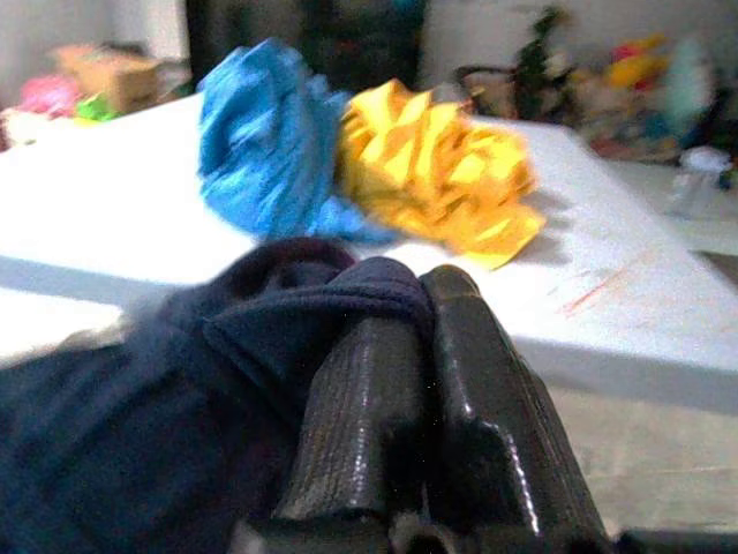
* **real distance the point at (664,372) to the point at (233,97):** 384 mm
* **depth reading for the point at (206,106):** 421 mm
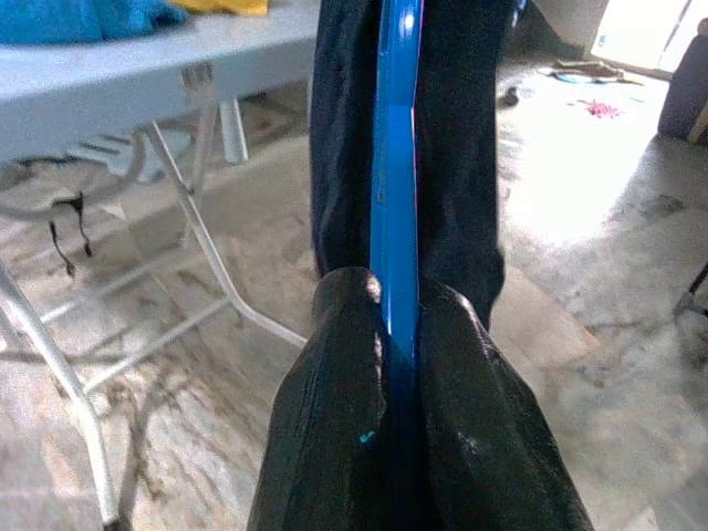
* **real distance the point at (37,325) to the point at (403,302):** 818 mm
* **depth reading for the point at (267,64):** 404 mm
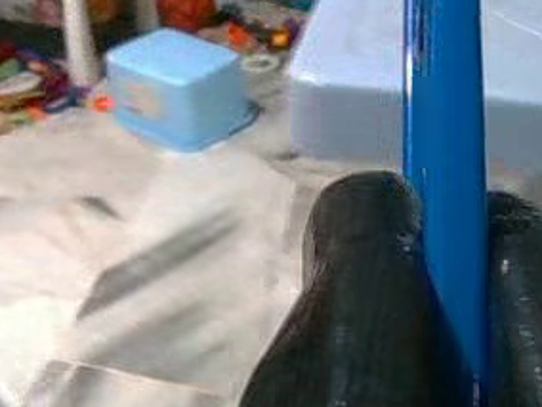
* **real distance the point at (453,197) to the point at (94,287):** 1325 mm
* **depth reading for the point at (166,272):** 1382 mm
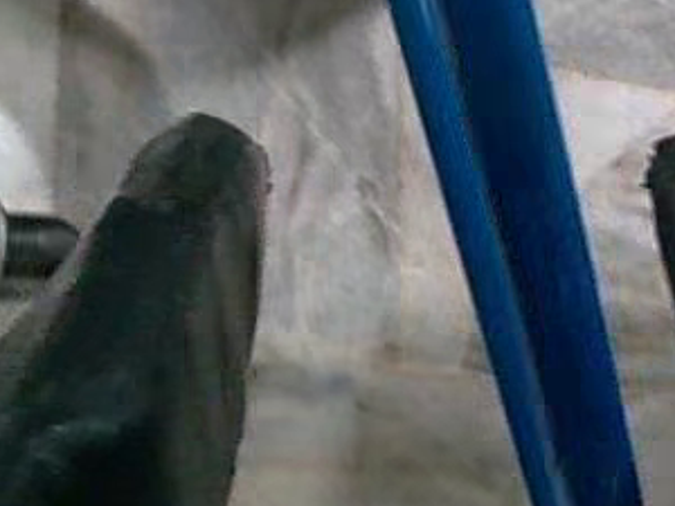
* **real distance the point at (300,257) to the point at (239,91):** 153 mm
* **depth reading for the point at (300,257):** 808 mm
